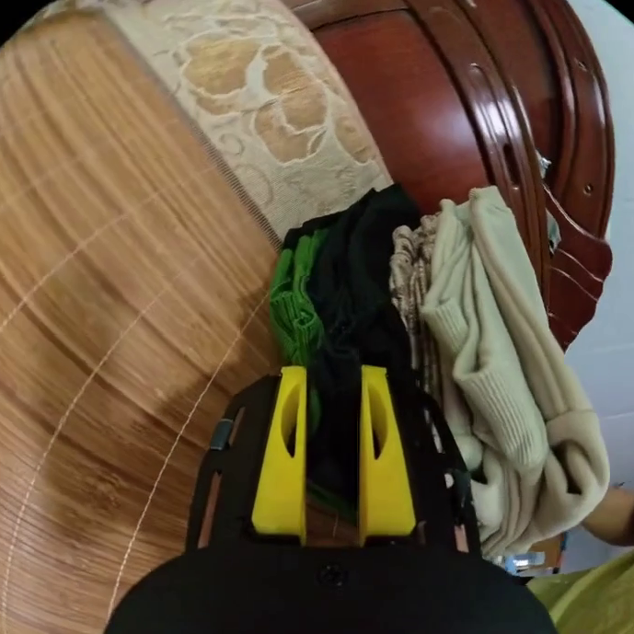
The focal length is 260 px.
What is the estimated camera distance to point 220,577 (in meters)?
0.034

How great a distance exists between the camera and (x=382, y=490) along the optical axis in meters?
0.060

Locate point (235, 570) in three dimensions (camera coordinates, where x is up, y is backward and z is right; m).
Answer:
(-0.052, -0.036, -0.019)

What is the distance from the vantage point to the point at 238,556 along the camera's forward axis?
3.9 centimetres

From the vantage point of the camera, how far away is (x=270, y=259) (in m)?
0.284

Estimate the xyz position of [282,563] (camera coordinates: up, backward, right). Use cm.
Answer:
(-5.1, -3.8, -0.8)

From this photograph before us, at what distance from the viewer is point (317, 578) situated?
35 mm

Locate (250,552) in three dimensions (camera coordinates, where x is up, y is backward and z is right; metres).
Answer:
(-0.050, -0.040, -0.016)

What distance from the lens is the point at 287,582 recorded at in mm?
34

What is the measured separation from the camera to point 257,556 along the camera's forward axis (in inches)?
1.54

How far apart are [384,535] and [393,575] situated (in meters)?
0.015

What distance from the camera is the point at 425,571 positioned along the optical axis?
0.110ft

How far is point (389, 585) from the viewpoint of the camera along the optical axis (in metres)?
0.032
